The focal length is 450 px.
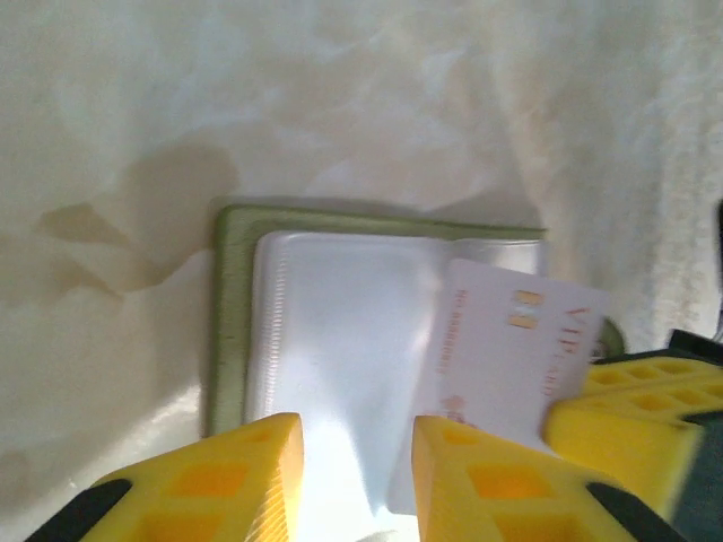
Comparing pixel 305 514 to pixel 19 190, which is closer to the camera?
pixel 19 190

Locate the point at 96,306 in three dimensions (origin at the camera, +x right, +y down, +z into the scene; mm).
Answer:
(-51, 6, 88)

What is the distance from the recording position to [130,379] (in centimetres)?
9.5

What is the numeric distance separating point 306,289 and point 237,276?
0.017 meters

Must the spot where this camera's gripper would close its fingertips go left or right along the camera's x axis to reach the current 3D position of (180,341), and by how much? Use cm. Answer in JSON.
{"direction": "left", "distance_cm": 4.0}

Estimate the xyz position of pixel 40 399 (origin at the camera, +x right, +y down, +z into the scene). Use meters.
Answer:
(-0.060, 0.024, 0.084)

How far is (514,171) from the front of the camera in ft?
0.586

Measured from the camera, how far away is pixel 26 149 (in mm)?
77

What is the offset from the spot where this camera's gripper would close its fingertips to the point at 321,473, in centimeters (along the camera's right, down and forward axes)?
(-1.0, 2.3, 3.4)

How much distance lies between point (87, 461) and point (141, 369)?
0.069 ft

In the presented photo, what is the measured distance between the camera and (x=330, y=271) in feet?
0.375

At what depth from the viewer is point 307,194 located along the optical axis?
11.6 centimetres

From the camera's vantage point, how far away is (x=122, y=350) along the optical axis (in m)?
0.093

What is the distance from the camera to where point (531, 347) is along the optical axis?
140 millimetres

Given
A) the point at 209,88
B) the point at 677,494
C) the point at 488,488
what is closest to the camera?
the point at 488,488

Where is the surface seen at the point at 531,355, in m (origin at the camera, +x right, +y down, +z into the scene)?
(0.056, 0.026, 0.141)

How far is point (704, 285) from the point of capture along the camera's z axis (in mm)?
440

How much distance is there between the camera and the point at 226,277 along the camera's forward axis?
0.103 meters

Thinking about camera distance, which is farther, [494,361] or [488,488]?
[494,361]

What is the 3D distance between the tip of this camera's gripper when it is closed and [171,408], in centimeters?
4.4

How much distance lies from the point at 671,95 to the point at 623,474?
26.7cm

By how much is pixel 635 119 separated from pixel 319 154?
22.5 centimetres

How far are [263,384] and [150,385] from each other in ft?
0.086

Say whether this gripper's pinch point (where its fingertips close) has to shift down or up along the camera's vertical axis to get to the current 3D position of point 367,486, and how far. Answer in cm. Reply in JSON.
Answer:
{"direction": "down", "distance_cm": 3.4}

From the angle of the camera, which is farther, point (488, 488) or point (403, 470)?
point (403, 470)

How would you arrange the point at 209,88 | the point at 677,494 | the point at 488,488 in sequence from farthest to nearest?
the point at 677,494 > the point at 209,88 > the point at 488,488

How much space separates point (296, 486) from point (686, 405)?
120 mm
